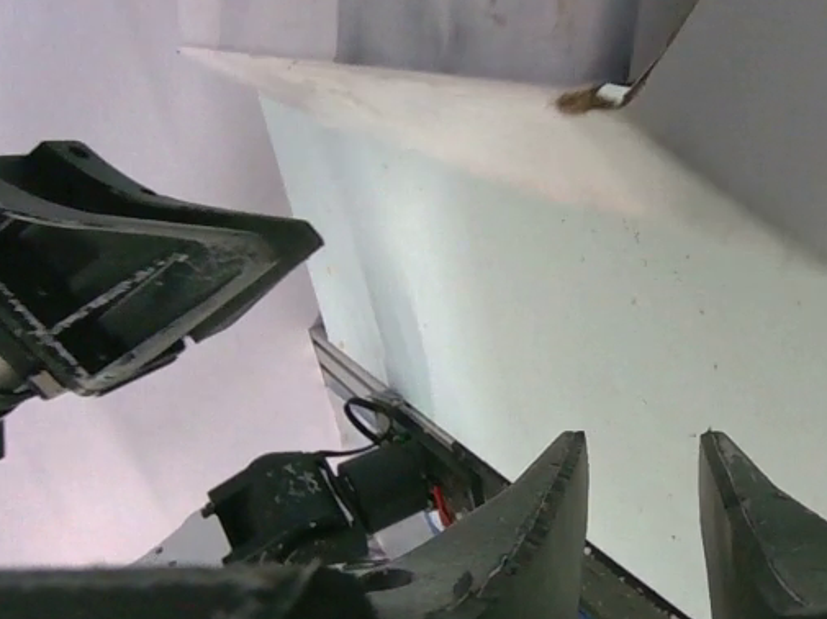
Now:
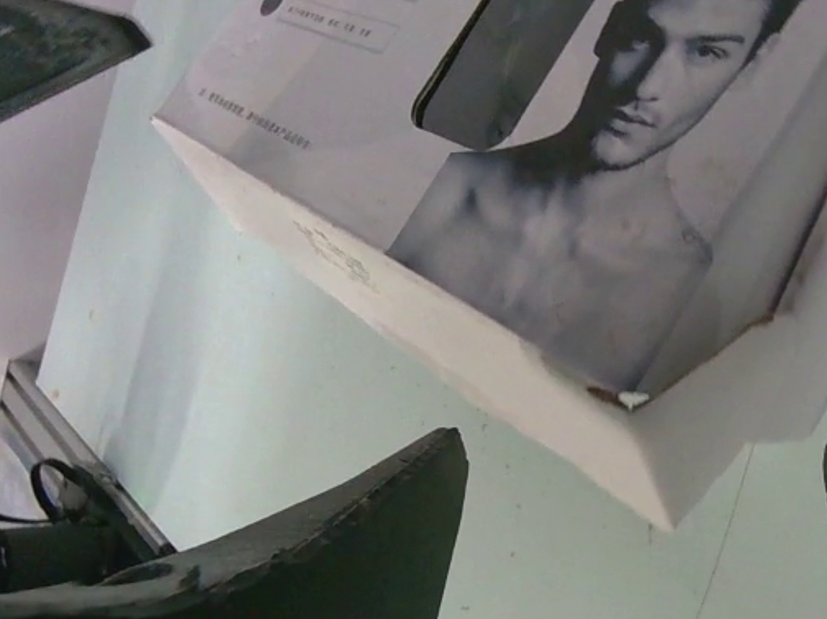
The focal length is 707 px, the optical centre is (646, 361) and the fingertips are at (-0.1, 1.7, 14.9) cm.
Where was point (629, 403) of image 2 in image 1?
[616, 97]
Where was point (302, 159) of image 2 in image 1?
[255, 2]
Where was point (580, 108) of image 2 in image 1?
out of view
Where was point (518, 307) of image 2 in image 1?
[455, 35]
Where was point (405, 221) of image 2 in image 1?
[336, 3]
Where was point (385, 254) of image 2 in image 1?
[339, 62]
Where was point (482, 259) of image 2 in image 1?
out of view
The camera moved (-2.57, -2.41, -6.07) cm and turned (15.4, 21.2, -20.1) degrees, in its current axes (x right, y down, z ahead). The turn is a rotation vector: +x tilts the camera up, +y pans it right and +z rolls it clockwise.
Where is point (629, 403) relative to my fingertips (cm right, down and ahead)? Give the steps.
Match in image 1: (616, 97)
Lens distortion: small
With the camera's turn undone = (616, 97) rotated by (-15.4, -21.2, 20.1) degrees = (416, 246)
Shift in x = 416 - 629 = -213 px
Pixels from centre = 416 - 646 = -230 px
Depth = (focal length * move right - pixels from centre * move ahead) / shift = (707 * (-2.57) - (-230) * (-6.07)) / (-213) = (-1816.99 - 1396.1) / (-213) = -3213.09 / (-213) = 15.1 cm
Right of the camera = (x - centre x) * depth / focal length = (629 - 646) * 15.1 / 707 = -0.4 cm
Down from the camera = (y - centre y) * depth / focal length = (403 - 361) * 15.1 / 707 = 0.9 cm
Offset = (right, down, depth) - fingertips = (-0.4, 0.9, 15.1) - (-0.1, 1.7, 14.9) = (-0.3, -0.8, 0.2) cm
Between the fingers? maybe
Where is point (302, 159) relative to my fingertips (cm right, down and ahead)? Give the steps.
Match in image 1: (255, 2)
Lens distortion: small
With the camera's turn undone = (255, 2) rotated by (-15.4, -21.2, 20.1) degrees = (63, -19)
Shift in x = 63 - 302 = -239 px
Pixels from centre = 63 - 646 = -583 px
Depth = (focal length * move right - pixels from centre * move ahead) / shift = (707 * (-2.57) - (-583) * (-6.07)) / (-239) = (-1816.99 - 3538.81) / (-239) = -5355.8 / (-239) = 22.4 cm
Right of the camera = (x - centre x) * depth / focal length = (302 - 646) * 22.4 / 707 = -10.9 cm
Down from the camera = (y - centre y) * depth / focal length = (159 - 361) * 22.4 / 707 = -6.4 cm
Offset = (right, down, depth) - fingertips = (-10.9, -6.4, 22.4) - (-0.1, 1.7, 14.9) = (-10.8, -8.1, 7.5) cm
Between the fingers? no
